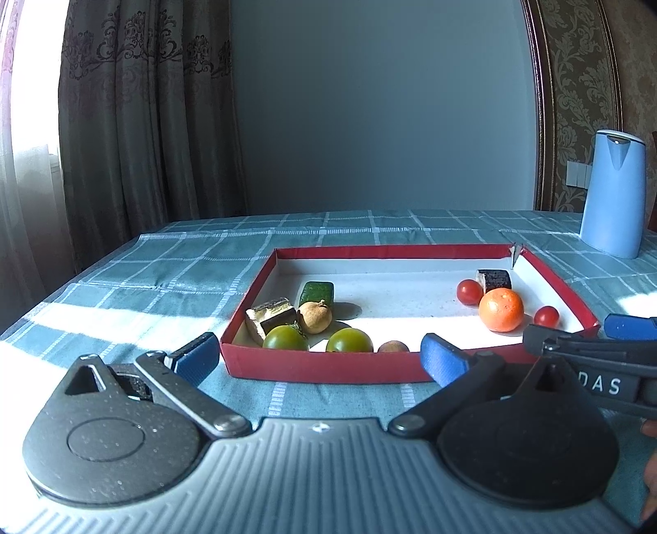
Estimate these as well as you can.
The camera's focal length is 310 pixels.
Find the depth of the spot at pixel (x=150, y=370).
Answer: approximately 8.2 centimeters
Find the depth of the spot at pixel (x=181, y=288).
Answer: approximately 36.3 centimeters
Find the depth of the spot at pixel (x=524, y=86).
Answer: approximately 80.9 centimeters
